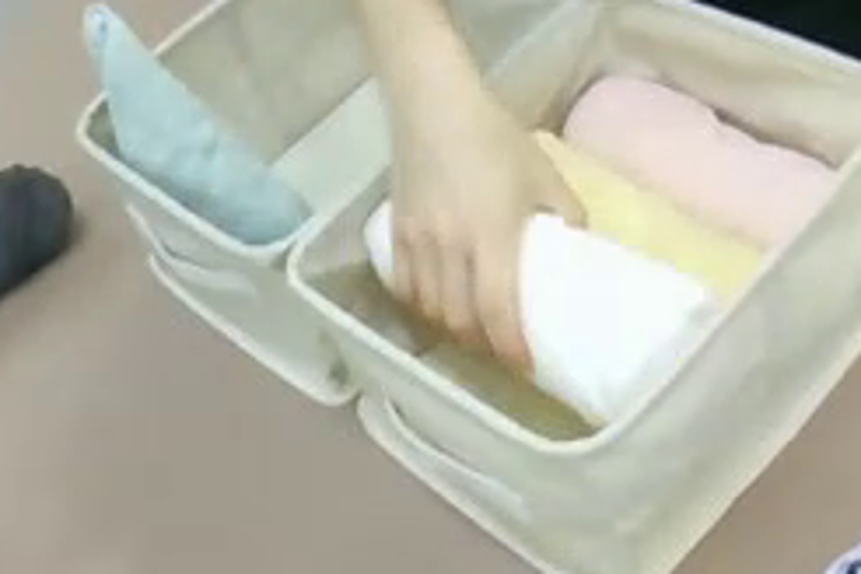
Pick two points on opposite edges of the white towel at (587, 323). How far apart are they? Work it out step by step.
Physical size ≈ 7.8 cm
Edges: (547, 391), (630, 253)
Size in the image = sqrt((630 - 547)^2 + (391 - 253)^2) = 161 px
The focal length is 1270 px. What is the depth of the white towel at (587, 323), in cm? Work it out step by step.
Depth = focal length * physical size / size in the image = 1270 * 7.8 / 161 = 61.5 cm
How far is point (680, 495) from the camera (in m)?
0.60
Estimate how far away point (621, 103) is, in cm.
73.6
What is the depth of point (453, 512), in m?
0.71
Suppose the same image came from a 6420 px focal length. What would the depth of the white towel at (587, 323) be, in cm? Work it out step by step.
Depth = focal length * physical size / size in the image = 6420 * 7.8 / 161 = 311.0 cm
